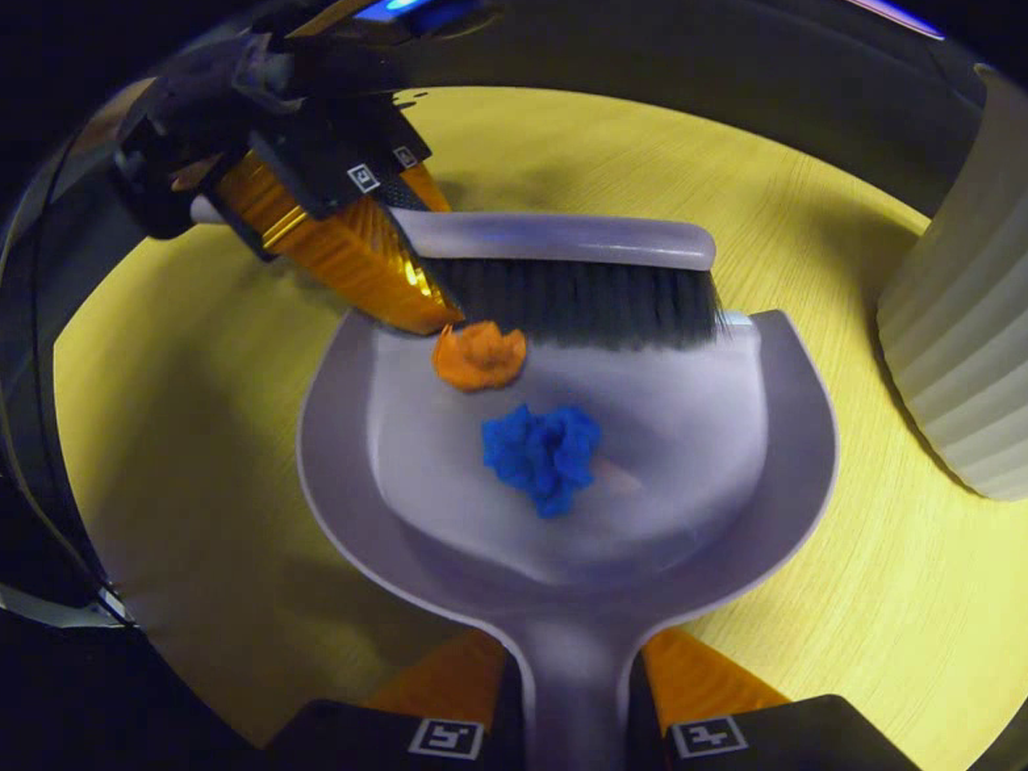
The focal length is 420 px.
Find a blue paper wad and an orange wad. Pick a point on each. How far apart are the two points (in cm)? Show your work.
Blue paper wad: at (543, 455), depth ≈ 15.7 cm
Orange wad: at (480, 356), depth ≈ 16.3 cm
Offset across the image ≈ 5.1 cm
Depth offset = 16.3 − 15.7 = 0.6 cm
Distance = √(offset across the image² + depth offset²) = √(5.1² + 0.6²) = 5.1 cm
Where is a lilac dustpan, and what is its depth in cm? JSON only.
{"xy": [648, 478], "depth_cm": 15.9}
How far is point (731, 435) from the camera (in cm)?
16.2
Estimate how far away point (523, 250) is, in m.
0.137
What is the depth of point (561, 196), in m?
0.242
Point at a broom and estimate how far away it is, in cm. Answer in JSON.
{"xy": [569, 267], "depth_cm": 15.6}
